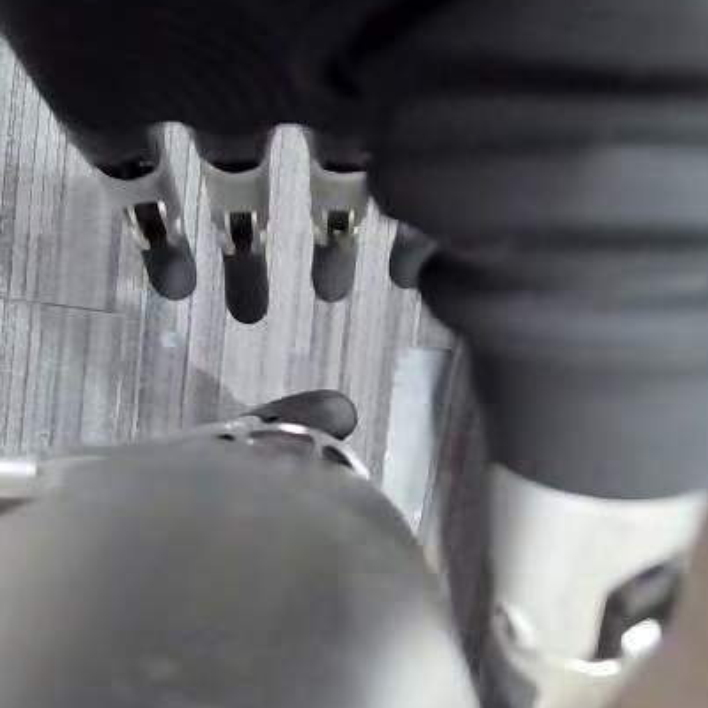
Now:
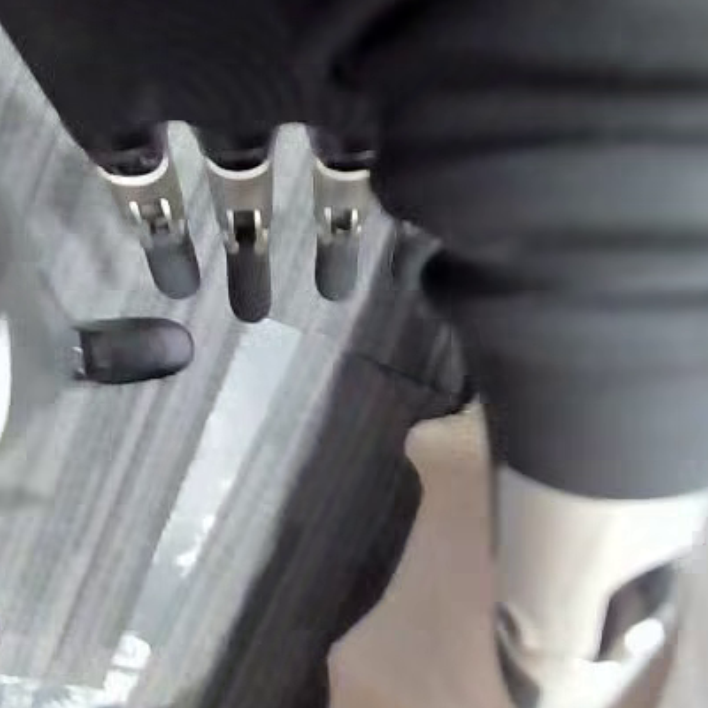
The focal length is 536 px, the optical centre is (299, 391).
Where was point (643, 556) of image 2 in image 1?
on the gripper
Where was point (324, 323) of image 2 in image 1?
hidden
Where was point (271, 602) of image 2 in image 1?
hidden
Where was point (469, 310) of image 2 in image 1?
on the gripper
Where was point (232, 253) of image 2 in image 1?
on the gripper
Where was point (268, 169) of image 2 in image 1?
on the gripper
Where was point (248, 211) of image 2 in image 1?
on the gripper
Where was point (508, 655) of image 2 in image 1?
on the gripper
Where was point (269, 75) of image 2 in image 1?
on the gripper
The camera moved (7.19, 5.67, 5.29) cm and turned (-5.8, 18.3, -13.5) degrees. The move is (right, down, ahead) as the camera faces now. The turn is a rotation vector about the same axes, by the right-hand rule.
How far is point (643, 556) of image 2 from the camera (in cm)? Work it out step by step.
In image 1: it moves with the camera, so can't triangulate
Estimated depth ≈ 6.6 cm
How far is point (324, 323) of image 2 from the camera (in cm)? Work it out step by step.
In image 1: hidden, so can't triangulate
Estimated depth ≈ 63.9 cm
